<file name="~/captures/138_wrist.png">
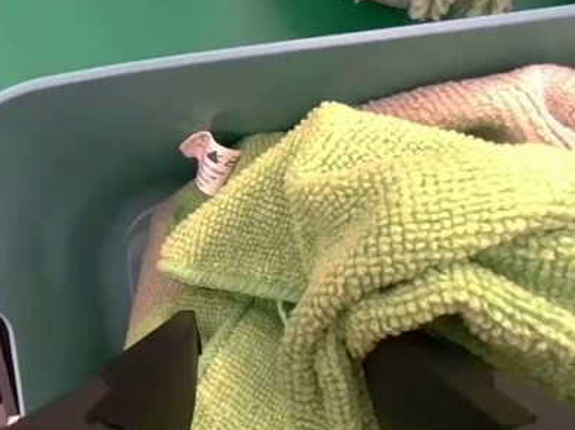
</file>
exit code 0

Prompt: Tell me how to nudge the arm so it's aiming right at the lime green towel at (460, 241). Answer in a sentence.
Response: Move the gripper 1.2 inches to the right and 1.1 inches up.

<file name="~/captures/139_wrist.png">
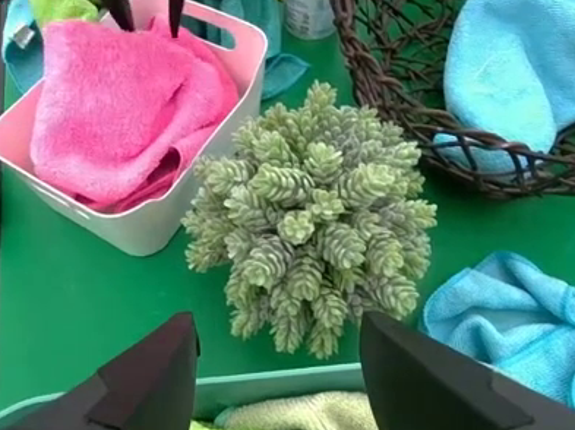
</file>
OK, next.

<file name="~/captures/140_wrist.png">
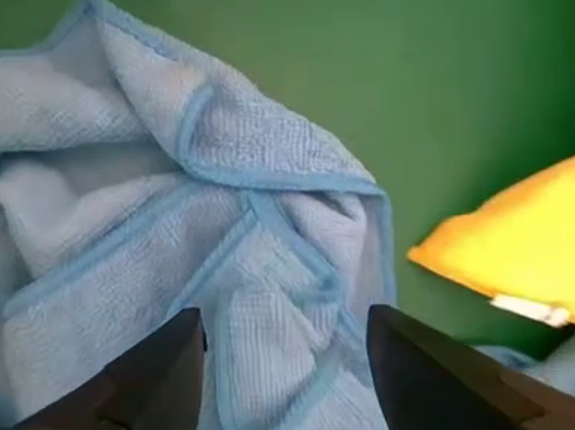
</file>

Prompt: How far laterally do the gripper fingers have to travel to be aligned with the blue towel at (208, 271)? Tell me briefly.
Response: I'd say 0.8 inches to the left.

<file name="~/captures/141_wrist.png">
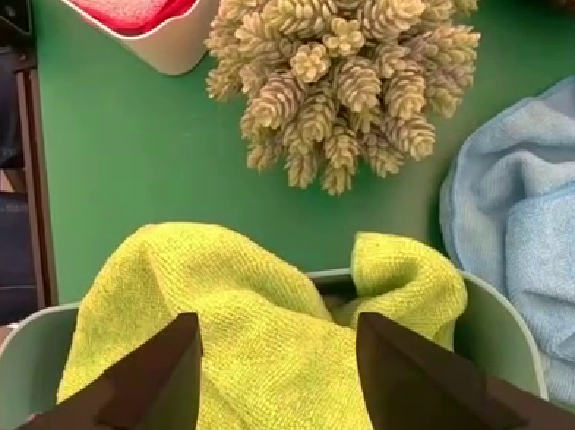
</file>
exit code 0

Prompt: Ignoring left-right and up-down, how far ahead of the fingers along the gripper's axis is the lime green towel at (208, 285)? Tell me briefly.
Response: About 3.8 inches along the axis.

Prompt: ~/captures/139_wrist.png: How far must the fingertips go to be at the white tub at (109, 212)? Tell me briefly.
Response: Close to 9.9 inches.

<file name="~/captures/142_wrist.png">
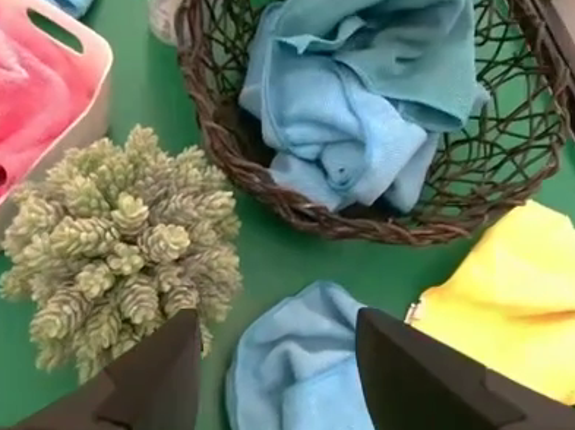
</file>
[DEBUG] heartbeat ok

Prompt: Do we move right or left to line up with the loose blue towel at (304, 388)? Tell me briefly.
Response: Should be right.

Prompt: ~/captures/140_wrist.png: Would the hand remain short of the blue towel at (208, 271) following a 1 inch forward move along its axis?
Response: Yes

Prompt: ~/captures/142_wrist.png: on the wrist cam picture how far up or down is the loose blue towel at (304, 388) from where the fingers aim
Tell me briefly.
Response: Jog 6.0 inches down.

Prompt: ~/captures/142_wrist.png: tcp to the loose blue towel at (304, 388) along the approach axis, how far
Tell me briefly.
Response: 7.4 inches in the pointing direction.

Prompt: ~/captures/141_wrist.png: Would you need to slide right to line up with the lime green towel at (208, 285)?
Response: No

